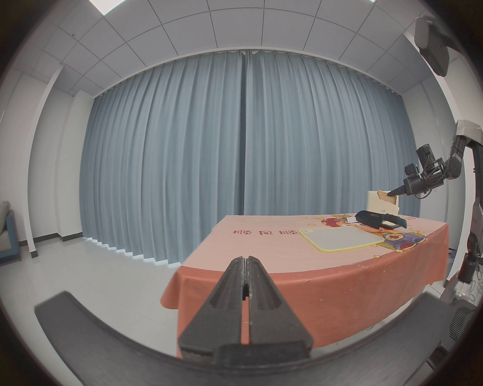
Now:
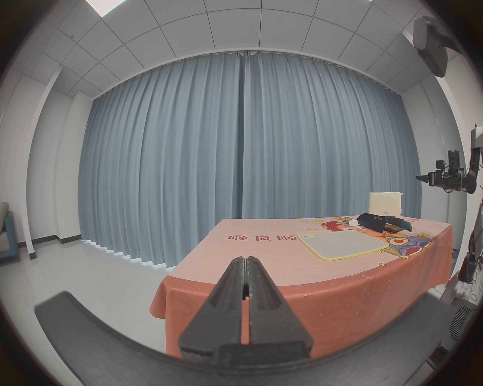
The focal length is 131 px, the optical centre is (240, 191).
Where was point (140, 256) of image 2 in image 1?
[142, 253]
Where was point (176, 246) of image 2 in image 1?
[179, 242]
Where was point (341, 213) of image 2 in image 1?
[340, 211]
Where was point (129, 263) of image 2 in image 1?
[131, 260]
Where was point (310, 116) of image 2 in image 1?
[311, 116]
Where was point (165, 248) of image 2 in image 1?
[167, 245]
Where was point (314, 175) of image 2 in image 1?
[314, 174]
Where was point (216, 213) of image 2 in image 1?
[218, 211]
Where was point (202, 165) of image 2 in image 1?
[205, 163]
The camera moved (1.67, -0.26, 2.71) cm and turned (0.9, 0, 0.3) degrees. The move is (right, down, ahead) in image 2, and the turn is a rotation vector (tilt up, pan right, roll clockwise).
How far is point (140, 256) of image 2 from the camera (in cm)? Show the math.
Same point in image 1: (142, 253)
Lens distortion: too large to triangulate
Estimated depth: about 129.8 cm
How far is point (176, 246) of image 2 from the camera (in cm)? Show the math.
Same point in image 1: (179, 242)
Lens distortion: too large to triangulate
Estimated depth: about 130.2 cm
